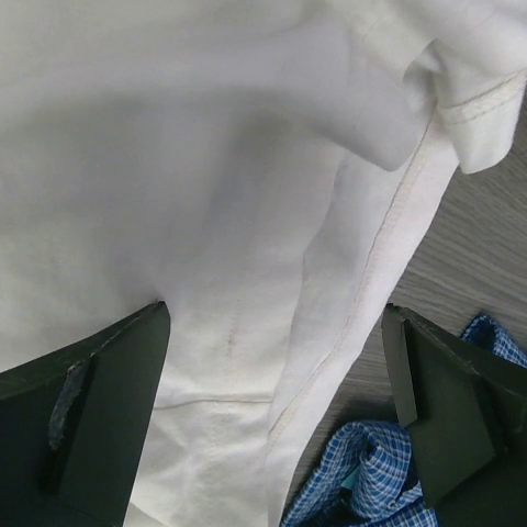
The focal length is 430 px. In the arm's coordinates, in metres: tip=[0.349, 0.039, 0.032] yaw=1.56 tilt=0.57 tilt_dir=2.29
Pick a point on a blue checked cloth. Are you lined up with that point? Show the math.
Blue checked cloth: pixel (365, 485)
Where the gripper would land: (252, 286)
Error right in the image ≈ 0.046 m
Error up in the image ≈ -0.118 m
Image right, in the arm's axes = (cos(yaw), sin(yaw)) = (cos(1.56), sin(1.56)) = (0.011, 1.000)
Image up, in the arm's axes = (-sin(yaw), cos(yaw)) = (-1.000, 0.011)
Move = error right × image right + error up × image up = 0.046 × (0.011, 1.000) + (-0.118) × (-1.000, 0.011) = (0.119, 0.045) m
Target = tip + move = (0.349, 0.039) + (0.119, 0.045) = (0.468, 0.084) m
Length of the move = √(0.119² + 0.045²) = 0.127 m
Lined up (within 0.02 m)? 0.127 ≥ 0.02, so no
